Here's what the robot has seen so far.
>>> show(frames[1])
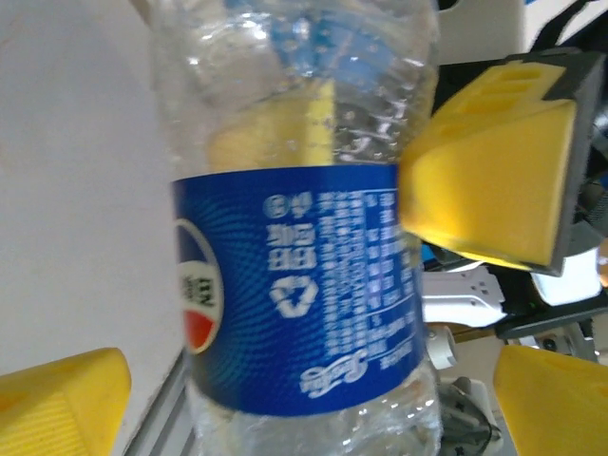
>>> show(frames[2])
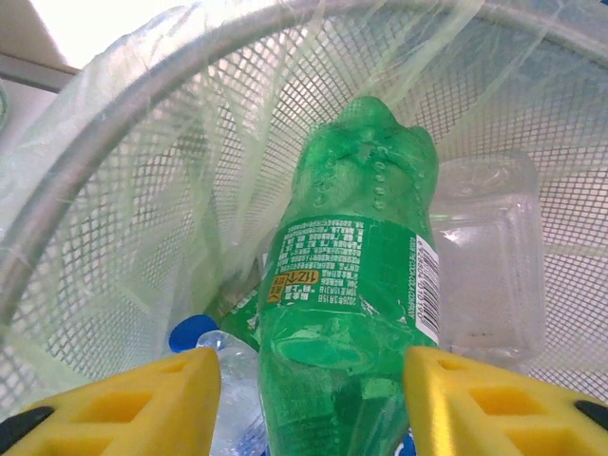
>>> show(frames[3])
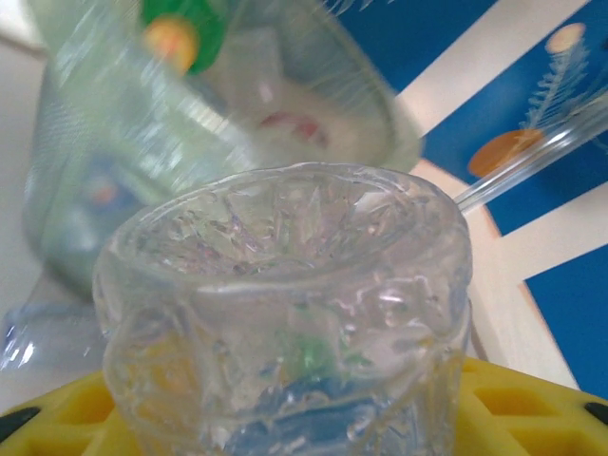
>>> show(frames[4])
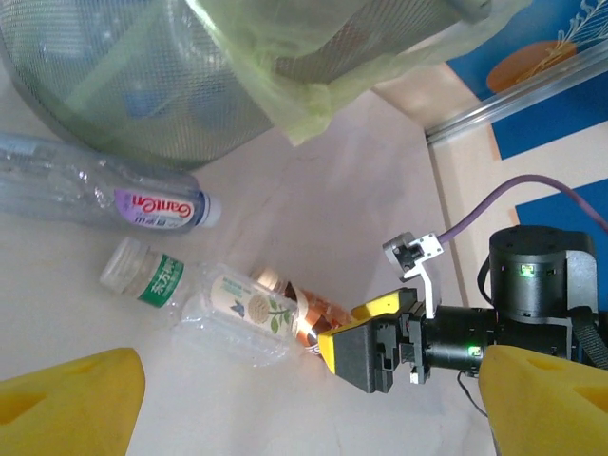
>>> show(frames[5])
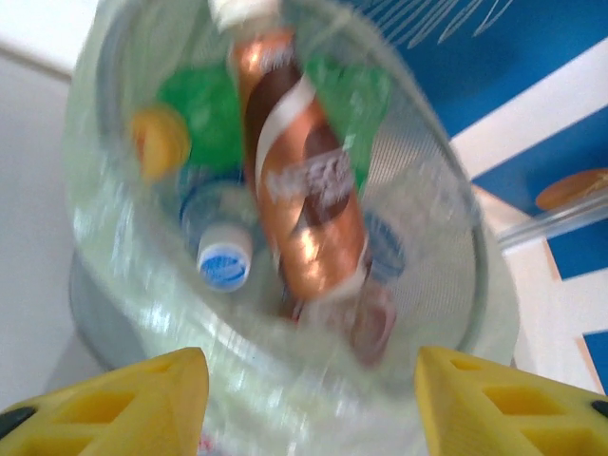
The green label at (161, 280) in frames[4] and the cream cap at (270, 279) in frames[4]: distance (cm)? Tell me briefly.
That's roughly 11.6 centimetres.
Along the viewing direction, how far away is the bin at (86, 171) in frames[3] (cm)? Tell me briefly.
Maybe 24.7 centimetres.
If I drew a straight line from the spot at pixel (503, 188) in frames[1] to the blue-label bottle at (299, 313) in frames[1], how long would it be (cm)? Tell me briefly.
I get 4.6 centimetres.
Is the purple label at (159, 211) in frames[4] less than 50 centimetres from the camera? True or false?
True.
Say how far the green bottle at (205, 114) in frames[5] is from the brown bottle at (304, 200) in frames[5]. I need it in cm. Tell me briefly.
~6.9 centimetres
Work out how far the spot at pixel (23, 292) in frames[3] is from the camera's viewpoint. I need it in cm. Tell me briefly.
Around 33.1 centimetres.
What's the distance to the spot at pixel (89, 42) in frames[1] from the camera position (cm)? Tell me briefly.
Roughly 41.7 centimetres.
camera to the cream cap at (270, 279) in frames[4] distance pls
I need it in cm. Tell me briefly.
The cream cap at (270, 279) in frames[4] sits about 36.8 centimetres away.
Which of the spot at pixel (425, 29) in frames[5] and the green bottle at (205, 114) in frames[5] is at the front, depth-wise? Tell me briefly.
The nearer one is the green bottle at (205, 114) in frames[5].
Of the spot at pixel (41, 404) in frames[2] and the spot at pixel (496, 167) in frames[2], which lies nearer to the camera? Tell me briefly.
The spot at pixel (41, 404) in frames[2].
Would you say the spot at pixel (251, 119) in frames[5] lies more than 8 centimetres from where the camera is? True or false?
True.
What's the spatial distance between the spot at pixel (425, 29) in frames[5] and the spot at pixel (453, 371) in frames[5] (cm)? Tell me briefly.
Roughly 44.1 centimetres.
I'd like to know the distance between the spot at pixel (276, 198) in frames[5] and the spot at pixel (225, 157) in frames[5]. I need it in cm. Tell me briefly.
~4.5 centimetres
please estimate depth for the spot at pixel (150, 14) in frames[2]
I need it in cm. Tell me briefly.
About 31.5 centimetres.
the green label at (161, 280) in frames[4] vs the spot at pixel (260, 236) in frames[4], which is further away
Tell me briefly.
The spot at pixel (260, 236) in frames[4] is farther.
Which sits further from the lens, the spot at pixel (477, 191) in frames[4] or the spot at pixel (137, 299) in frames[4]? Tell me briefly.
The spot at pixel (477, 191) in frames[4] is farther.
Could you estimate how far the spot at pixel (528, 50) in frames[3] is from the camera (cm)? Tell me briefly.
Its depth is about 61.6 centimetres.
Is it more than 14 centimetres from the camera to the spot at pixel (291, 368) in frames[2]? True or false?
False.
